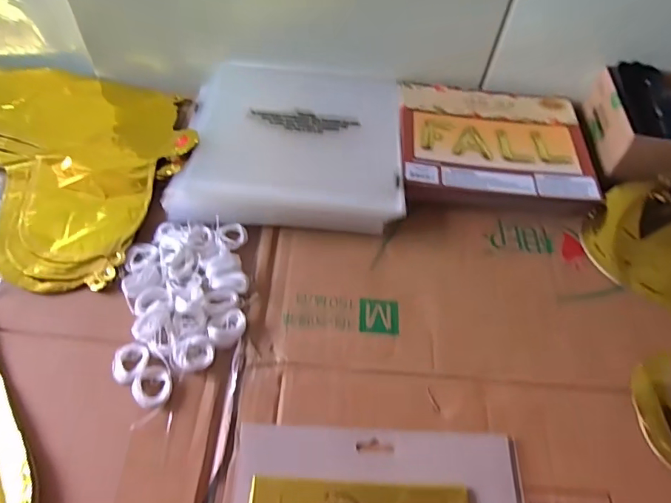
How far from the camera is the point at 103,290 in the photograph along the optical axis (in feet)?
1.360

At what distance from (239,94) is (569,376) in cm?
42.5

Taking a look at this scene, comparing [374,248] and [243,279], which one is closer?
[243,279]

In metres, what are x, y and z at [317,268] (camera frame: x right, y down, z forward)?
(-0.016, 0.016, 0.442)

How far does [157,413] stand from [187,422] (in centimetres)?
2.2

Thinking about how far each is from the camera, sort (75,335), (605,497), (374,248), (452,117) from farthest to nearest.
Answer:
(452,117) → (374,248) → (75,335) → (605,497)

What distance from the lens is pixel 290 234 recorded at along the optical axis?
0.462 metres

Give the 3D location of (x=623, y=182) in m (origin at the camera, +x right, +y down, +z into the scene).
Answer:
(0.295, -0.071, 0.502)

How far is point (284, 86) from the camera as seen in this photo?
551 millimetres

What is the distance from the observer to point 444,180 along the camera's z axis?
0.479m

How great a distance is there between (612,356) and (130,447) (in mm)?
384

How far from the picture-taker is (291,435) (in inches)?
13.96

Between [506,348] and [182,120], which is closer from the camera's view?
[506,348]

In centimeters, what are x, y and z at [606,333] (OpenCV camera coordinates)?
(23.2, 7.0, 42.0)

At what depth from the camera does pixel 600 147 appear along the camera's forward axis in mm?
528

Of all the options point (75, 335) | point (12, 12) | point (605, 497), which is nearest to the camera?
point (605, 497)

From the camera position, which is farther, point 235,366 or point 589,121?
point 589,121

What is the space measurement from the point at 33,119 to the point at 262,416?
426mm

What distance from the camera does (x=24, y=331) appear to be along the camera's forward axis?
1.275 ft

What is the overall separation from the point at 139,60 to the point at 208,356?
398 mm

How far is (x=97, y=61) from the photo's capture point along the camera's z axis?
56.9 cm

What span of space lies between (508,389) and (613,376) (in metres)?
0.088

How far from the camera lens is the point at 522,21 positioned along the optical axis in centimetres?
77.9
